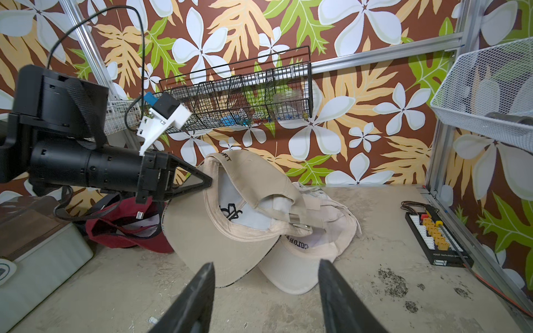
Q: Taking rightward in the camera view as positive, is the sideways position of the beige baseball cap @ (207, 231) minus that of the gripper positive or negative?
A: negative
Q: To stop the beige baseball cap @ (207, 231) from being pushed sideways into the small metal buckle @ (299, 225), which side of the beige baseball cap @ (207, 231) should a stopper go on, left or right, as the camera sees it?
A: right
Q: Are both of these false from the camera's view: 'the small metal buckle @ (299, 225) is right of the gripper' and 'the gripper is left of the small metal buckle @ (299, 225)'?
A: no
